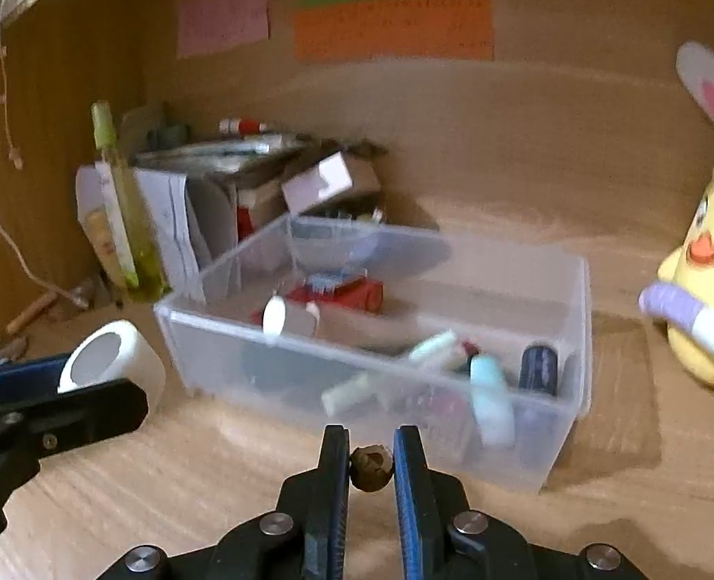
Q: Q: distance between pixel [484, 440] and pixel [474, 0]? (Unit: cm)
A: Approximately 36.1 centimeters.
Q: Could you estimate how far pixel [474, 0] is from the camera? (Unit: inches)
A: Approximately 12.4 inches.
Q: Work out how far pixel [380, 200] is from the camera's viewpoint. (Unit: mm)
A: Approximately 450 millimeters.
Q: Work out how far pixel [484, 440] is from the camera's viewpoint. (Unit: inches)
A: Approximately 7.9 inches.
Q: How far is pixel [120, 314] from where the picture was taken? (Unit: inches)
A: Approximately 16.3 inches.
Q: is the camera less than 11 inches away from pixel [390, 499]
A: Yes.
